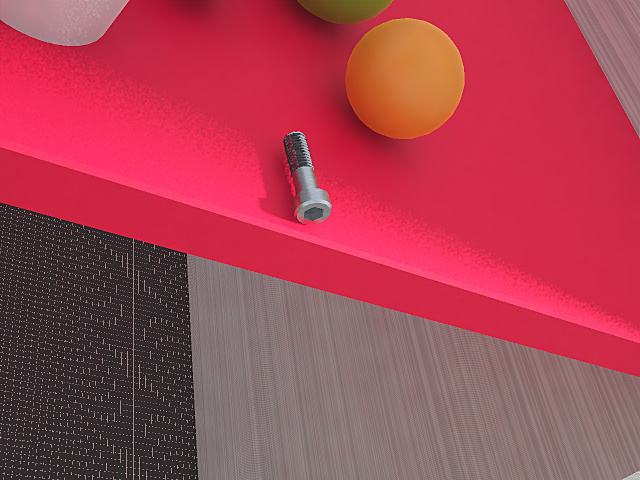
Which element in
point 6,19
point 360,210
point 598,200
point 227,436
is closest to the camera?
point 6,19

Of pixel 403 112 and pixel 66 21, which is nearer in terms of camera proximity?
pixel 66 21

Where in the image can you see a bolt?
[305, 182]

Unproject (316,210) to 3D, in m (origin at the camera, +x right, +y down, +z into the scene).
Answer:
(-0.001, -0.012, 0.329)

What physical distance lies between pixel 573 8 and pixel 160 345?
73.8cm

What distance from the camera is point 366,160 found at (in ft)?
1.27

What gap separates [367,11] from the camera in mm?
424

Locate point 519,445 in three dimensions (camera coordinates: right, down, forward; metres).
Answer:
(0.158, 0.163, 0.651)

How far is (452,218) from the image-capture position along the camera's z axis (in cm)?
40.0

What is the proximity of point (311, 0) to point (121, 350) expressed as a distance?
82.1 centimetres

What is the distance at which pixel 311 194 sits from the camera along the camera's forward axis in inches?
12.64

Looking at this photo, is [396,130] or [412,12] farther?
[412,12]

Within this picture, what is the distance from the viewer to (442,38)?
376 mm

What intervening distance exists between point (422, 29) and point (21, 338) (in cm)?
84.7

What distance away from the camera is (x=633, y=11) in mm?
669

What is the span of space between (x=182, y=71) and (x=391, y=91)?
0.306ft

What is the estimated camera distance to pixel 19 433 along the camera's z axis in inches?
38.94

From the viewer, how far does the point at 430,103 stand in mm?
373
